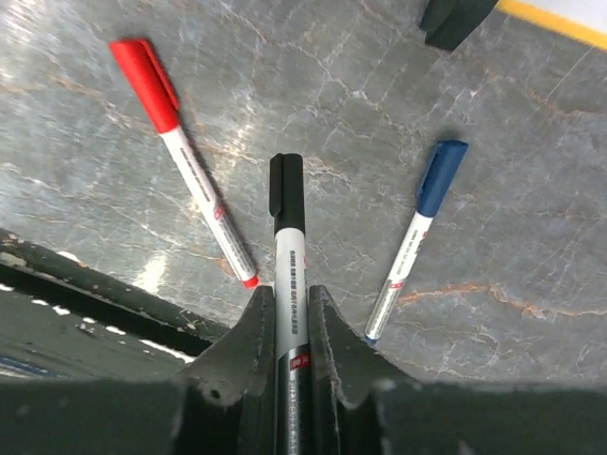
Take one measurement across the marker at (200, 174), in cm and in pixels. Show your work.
Real size ≈ 13.3 cm
Opposite edges: (126, 39), (255, 272)
Size in the image = sqrt((255 - 126)^2 + (272 - 39)^2) = 266 px
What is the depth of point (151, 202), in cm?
23.8
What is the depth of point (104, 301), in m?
0.283
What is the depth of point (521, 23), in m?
0.201
